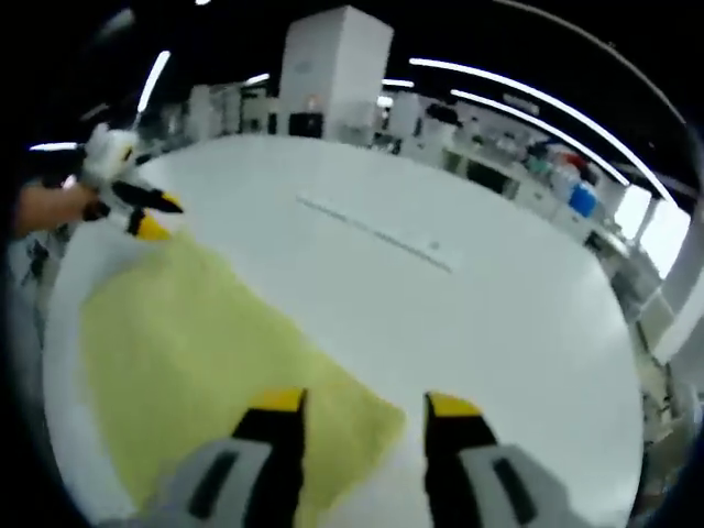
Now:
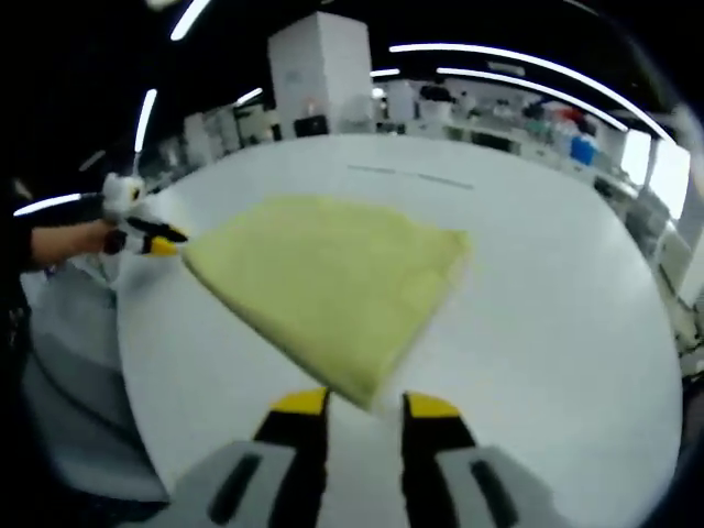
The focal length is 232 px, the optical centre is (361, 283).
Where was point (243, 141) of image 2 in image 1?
[243, 124]
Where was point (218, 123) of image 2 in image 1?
[224, 99]
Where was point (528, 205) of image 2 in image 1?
[521, 312]
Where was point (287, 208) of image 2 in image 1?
[177, 271]
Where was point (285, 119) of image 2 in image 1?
[284, 110]
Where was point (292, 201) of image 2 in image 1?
[189, 257]
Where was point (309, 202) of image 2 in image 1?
[202, 268]
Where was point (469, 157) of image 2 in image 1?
[459, 203]
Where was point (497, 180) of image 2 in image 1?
[488, 254]
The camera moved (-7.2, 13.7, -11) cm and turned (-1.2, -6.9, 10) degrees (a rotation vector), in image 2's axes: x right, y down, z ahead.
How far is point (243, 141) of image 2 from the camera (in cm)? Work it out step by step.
Same point in image 1: (243, 124)
Lens distortion: too large to triangulate
Depth ≈ 475.1 cm
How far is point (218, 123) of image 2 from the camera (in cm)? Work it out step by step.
Same point in image 1: (224, 99)
Lens distortion: too large to triangulate
Depth ≈ 394.0 cm
